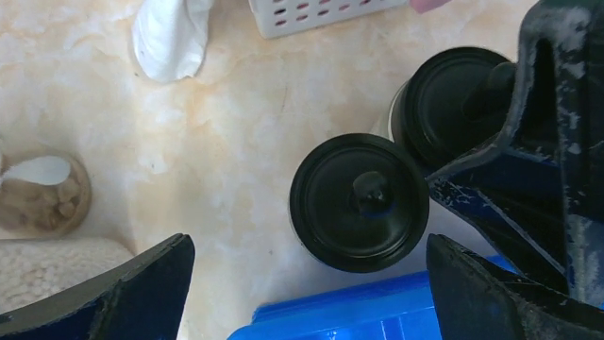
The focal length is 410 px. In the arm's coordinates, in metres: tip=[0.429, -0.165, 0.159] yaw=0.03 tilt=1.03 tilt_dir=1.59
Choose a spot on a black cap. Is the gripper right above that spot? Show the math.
Black cap: pixel (358, 190)
Where the gripper would land: (306, 247)
Error right in the picture ≈ 0.018 m
Error up in the picture ≈ 0.019 m
Picture right, in the arm's axes = (cos(yaw), sin(yaw)) = (cos(0.03), sin(0.03)) = (1.000, 0.030)
Picture up, in the arm's axes = (-sin(yaw), cos(yaw)) = (-0.030, 1.000)
Move = error right * picture right + error up * picture up = 0.018 * (1.000, 0.030) + 0.019 * (-0.030, 1.000) = (0.017, 0.020) m
Target = tip + move = (0.429, -0.165) + (0.017, 0.020) = (0.446, -0.145) m
Distance to move = sqrt(0.017^2 + 0.020^2) = 0.026 m
Lined up (within 0.02 m)? 0.026 >= 0.02, so no
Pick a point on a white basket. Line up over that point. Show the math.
White basket: pixel (299, 3)
Where the gripper would land: (306, 247)
Error right in the picture ≈ -0.004 m
Error up in the picture ≈ 0.153 m
Picture right, in the arm's axes = (cos(yaw), sin(yaw)) = (cos(0.03), sin(0.03)) = (1.000, 0.030)
Picture up, in the arm's axes = (-sin(yaw), cos(yaw)) = (-0.030, 1.000)
Move = error right * picture right + error up * picture up = -0.004 * (1.000, 0.030) + 0.153 * (-0.030, 1.000) = (-0.009, 0.153) m
Target = tip + move = (0.429, -0.165) + (-0.009, 0.153) = (0.420, -0.012) m
Distance to move = sqrt((-0.009)^2 + 0.153^2) = 0.153 m
Lined up before moving (within 0.02 m)? 0.153 >= 0.02, so no
